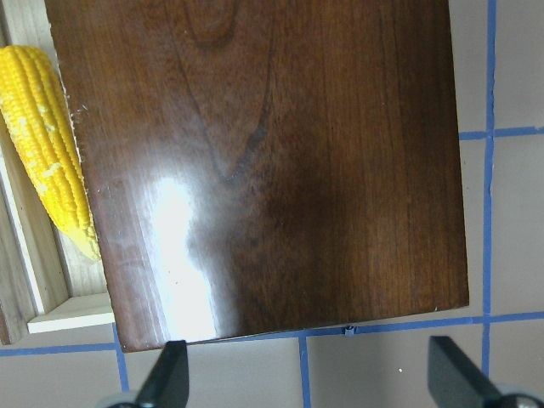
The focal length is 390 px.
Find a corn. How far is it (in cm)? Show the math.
Position in the image: (32, 105)
Edges: (18, 46), (64, 233)
Apparent span = sqrt((64 - 18)**2 + (233 - 46)**2) = 193 px
True span ~ 14.9 cm
Distance = focal length * true span / apparent span = 390 * 14.9 / 193 = 30.1 cm
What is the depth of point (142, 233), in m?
0.28
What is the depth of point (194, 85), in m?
0.26
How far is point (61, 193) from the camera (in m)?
0.31
